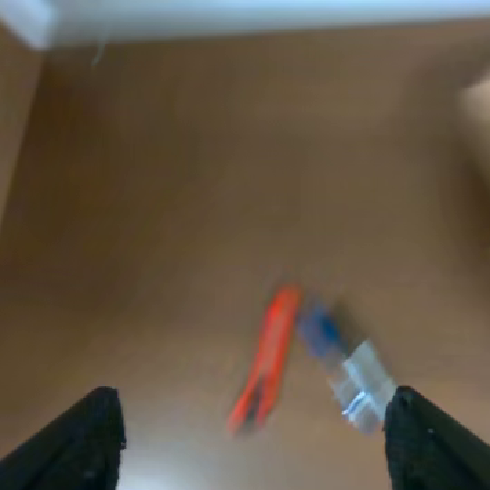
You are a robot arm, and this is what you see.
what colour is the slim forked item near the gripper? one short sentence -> It's red-orange.
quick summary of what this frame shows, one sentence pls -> A blurry view of a brown surface with a slim red-orange item and a blue and clear item lying between two dark gripper fingers, plus pale objects at the top and right edges.
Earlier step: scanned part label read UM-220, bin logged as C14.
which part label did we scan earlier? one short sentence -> The scanned part label was UM-220.
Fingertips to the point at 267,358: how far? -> Distance from the fingertips to the point at 267,358: 0.393 m.
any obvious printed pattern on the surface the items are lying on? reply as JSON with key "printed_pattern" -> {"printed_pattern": "none visible"}
